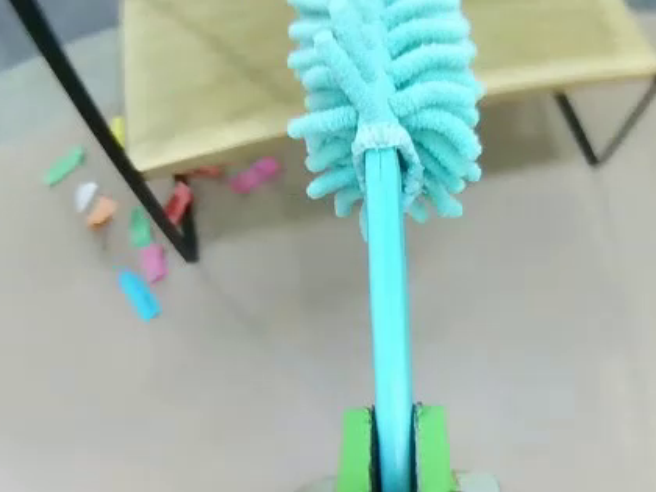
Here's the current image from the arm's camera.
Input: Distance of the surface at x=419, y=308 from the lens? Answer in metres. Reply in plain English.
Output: The camera sees the surface at x=419, y=308 at a depth of 0.478 metres.
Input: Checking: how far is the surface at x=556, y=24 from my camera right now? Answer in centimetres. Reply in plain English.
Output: The camera is separated from the surface at x=556, y=24 by 39.0 centimetres.
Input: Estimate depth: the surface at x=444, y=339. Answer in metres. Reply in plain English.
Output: Looking through the camera, the surface at x=444, y=339 is about 0.467 metres away.
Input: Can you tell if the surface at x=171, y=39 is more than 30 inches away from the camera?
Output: no
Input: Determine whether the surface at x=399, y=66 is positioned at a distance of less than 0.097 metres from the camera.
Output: no
